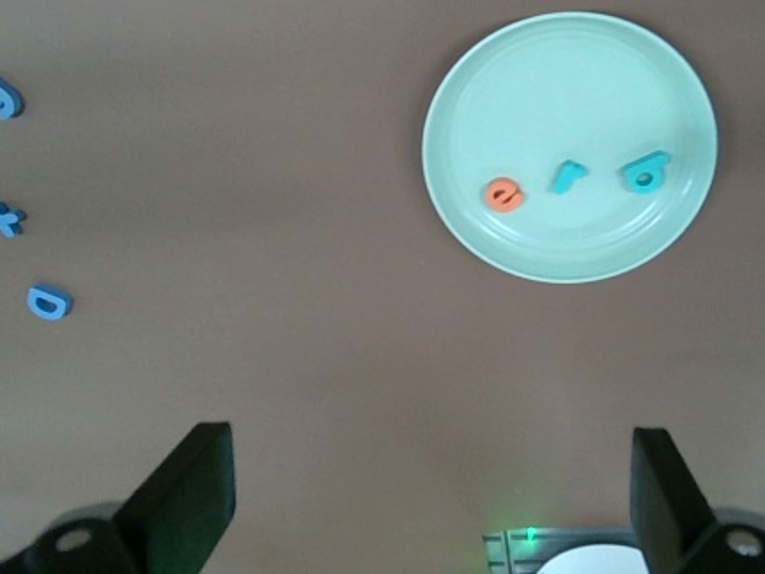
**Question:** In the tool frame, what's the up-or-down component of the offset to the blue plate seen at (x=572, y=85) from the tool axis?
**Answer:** 9.7 cm up

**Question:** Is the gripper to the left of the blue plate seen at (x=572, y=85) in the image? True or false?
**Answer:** True

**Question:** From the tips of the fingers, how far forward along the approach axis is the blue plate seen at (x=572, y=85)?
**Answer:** 31.2 cm

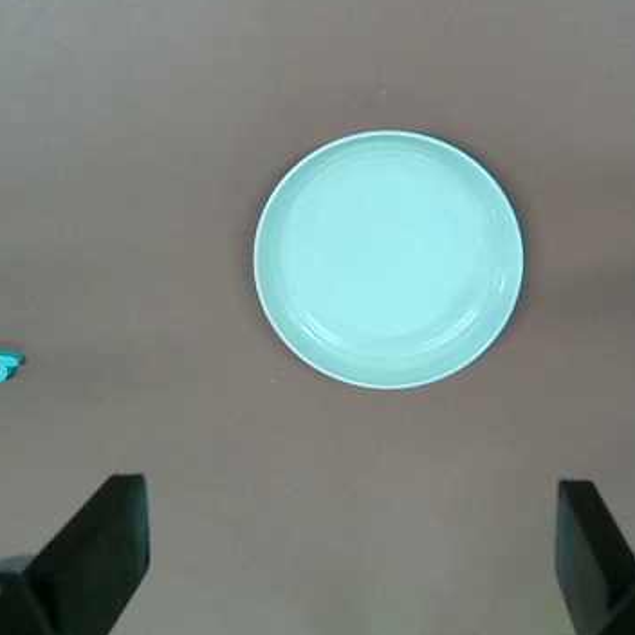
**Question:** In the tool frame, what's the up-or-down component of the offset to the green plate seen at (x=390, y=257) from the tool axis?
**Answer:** 0.4 cm up

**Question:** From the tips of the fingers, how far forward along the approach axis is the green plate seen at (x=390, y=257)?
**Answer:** 37.3 cm

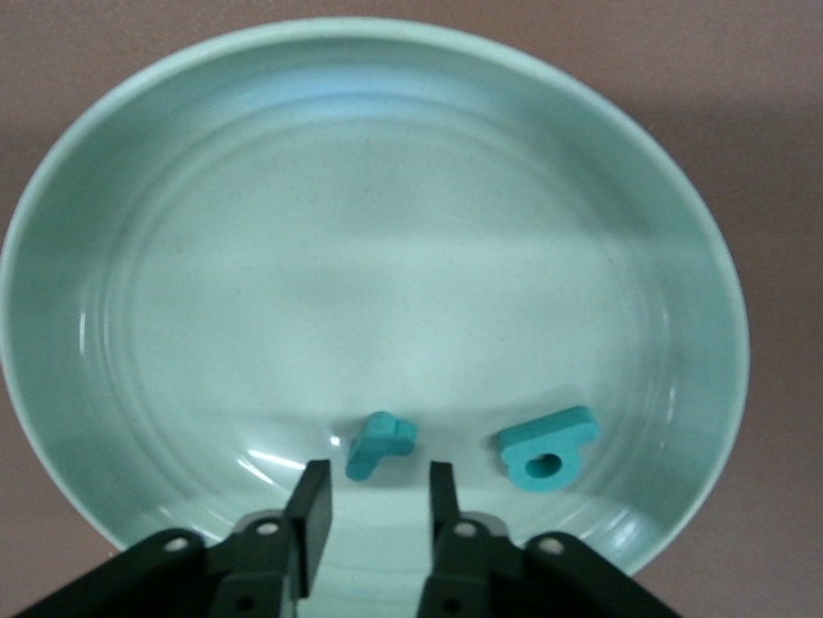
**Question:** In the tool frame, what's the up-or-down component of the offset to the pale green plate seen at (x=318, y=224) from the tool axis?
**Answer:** 8.6 cm up

